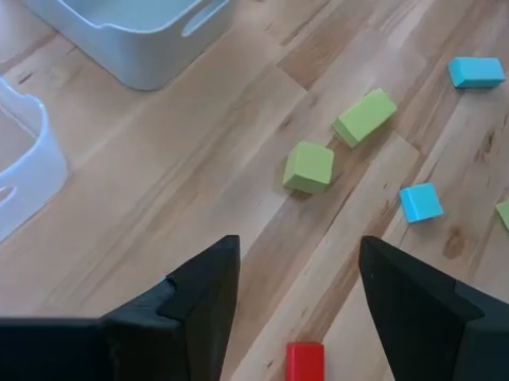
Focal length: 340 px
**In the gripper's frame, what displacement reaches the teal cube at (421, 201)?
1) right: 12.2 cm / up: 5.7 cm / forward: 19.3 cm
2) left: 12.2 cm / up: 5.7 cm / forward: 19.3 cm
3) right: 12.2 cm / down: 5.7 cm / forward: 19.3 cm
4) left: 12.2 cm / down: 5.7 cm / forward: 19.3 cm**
3) right: 12.2 cm / down: 5.7 cm / forward: 19.3 cm

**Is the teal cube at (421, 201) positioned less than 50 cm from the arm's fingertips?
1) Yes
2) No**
1) Yes

